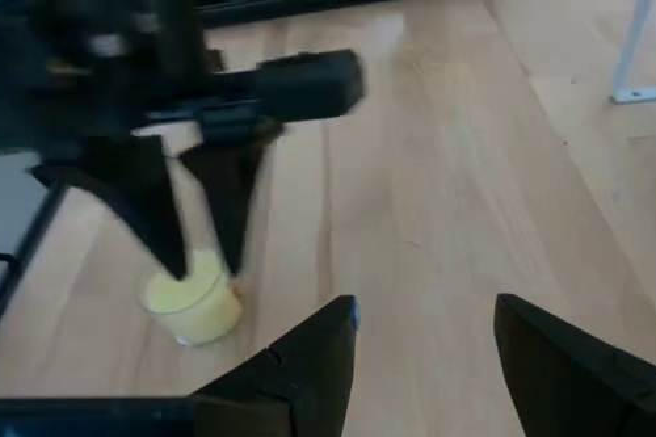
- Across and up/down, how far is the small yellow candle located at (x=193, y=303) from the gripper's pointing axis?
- The gripper should go 11.9 centimetres left and 6.2 centimetres down.
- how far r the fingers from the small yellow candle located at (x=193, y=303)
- Distance is 17.7 centimetres.
